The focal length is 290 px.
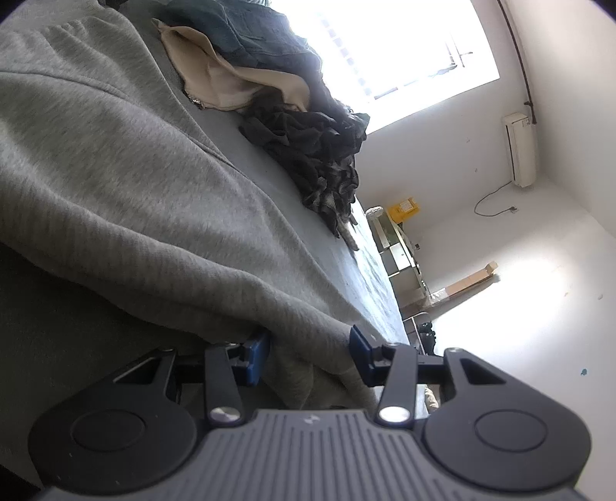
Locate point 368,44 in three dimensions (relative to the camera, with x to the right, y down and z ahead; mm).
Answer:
(593, -2199, 2213)

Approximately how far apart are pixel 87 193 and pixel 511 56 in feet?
10.704

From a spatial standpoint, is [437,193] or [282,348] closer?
[282,348]

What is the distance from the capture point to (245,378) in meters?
0.097

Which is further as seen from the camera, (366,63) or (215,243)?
(366,63)

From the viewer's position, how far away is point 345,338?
0.487ft

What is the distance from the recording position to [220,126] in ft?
1.173

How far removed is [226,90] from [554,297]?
2568 mm

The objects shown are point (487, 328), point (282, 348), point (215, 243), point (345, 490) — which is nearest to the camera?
point (345, 490)

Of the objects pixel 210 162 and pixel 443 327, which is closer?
pixel 210 162

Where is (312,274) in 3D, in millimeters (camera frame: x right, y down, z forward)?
(4, 13, 346)

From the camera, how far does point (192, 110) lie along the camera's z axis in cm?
29.5

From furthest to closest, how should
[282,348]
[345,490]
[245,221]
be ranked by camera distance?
[245,221]
[282,348]
[345,490]

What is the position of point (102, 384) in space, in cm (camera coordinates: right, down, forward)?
(-5.9, 3.5, 6.1)

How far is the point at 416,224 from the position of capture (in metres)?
2.854

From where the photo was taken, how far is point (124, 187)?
5.34 inches

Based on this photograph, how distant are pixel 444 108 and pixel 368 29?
1.079 meters

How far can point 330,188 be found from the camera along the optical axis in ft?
2.130

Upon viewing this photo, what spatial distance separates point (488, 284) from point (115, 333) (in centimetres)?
262.6

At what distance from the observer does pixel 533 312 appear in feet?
5.755

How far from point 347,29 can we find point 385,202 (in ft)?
5.999

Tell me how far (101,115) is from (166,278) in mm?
113

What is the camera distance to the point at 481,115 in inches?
83.82
